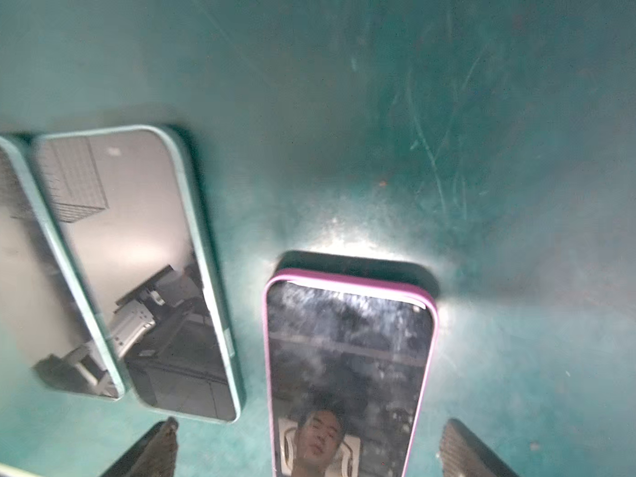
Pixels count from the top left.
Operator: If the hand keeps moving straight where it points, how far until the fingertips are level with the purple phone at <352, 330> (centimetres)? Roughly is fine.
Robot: Still 4 centimetres.
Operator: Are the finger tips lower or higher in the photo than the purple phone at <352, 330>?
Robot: The finger tips are lower in the photo.
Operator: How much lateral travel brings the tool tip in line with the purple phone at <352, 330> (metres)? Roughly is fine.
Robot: I'd say 0.02 metres to the right.
